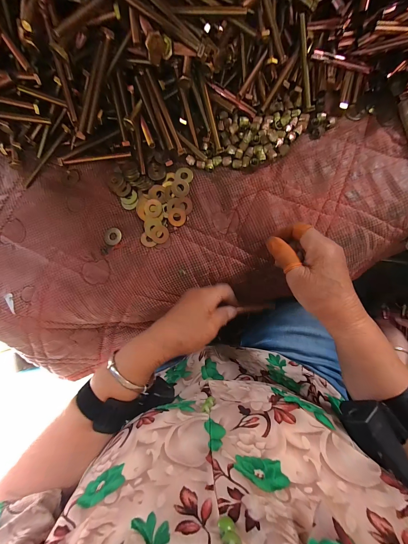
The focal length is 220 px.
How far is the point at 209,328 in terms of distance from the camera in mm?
253

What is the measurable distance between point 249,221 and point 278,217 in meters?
0.037

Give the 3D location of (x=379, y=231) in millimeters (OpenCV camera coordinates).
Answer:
(232, -53, 293)

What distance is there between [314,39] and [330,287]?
347 millimetres

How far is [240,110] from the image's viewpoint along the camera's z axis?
31.0 centimetres

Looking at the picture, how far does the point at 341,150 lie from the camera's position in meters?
0.300

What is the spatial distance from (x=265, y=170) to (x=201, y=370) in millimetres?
292

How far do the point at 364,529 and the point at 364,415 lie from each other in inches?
3.01

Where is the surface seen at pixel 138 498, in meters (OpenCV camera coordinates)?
(-0.047, 0.164, 0.161)

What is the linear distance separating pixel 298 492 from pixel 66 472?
0.211 m

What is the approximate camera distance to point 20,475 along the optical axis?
20.9cm

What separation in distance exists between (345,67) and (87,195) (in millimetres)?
397

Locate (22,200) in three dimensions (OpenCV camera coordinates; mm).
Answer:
(-263, -103, 322)

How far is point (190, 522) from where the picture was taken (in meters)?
0.144

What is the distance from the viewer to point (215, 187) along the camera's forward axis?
30.4cm

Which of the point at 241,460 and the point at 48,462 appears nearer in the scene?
the point at 241,460

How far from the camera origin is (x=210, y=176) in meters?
0.309

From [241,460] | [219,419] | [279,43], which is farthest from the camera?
[279,43]

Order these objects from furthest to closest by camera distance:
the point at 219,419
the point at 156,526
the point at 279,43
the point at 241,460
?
the point at 279,43, the point at 219,419, the point at 241,460, the point at 156,526

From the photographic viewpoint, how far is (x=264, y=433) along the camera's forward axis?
0.198 m

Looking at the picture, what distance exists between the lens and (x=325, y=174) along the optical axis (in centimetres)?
29.7

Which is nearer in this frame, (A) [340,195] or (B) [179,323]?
(B) [179,323]
